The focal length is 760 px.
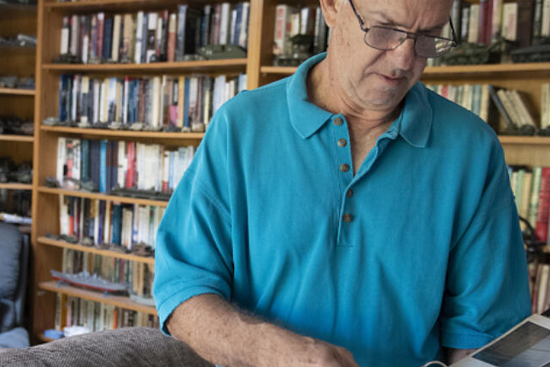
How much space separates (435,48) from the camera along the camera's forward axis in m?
1.12

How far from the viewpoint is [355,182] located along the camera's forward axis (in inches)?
43.7

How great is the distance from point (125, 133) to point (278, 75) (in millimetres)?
887

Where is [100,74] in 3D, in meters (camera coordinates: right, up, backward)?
(-0.97, 0.60, -4.21)

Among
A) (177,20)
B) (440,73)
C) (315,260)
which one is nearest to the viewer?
(315,260)

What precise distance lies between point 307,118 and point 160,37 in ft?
9.00

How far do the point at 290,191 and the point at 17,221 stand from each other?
3332 mm

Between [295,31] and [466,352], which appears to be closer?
[466,352]

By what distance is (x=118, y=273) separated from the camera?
3.96 m

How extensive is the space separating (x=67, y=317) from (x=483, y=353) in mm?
3423

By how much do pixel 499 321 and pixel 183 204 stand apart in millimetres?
504

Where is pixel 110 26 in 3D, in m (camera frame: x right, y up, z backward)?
(-0.85, 0.81, -3.94)

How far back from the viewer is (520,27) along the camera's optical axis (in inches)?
112

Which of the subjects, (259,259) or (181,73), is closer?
(259,259)

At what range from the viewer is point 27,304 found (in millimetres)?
4133

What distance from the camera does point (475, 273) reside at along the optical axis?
1.14 metres

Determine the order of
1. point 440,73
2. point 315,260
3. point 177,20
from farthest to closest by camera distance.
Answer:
point 177,20, point 440,73, point 315,260

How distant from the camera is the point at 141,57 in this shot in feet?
12.5

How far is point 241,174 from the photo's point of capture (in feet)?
3.70

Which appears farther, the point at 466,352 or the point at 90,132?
the point at 90,132

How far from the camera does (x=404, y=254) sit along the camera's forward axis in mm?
1100

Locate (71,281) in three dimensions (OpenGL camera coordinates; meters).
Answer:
(-1.07, -0.51, -3.91)

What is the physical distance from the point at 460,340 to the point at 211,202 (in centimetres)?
42
